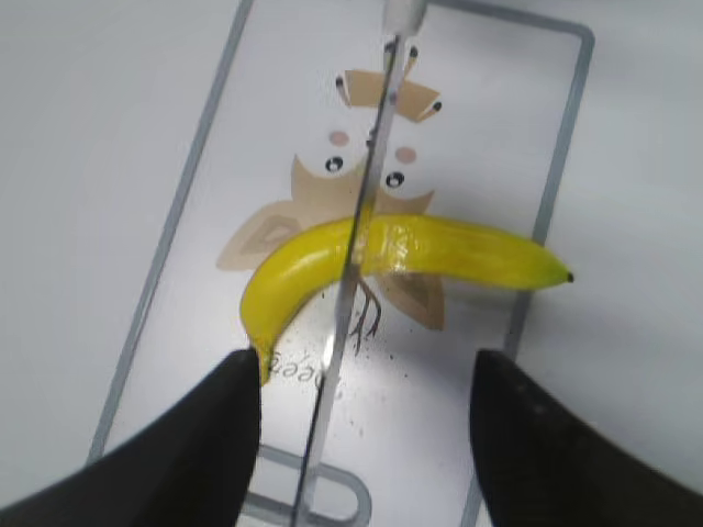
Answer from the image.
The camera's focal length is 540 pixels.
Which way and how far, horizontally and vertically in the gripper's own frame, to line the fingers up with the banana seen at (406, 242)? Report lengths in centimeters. 2.4 right, 2.2 down
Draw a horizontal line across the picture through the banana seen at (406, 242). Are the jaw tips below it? yes
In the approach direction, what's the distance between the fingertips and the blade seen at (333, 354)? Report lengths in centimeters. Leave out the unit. 16.8
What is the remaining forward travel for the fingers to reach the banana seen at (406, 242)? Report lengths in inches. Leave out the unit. 6.3
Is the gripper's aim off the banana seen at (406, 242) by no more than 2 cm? no
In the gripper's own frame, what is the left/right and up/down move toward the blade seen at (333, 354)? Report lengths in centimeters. 1.5 left, 9.3 down
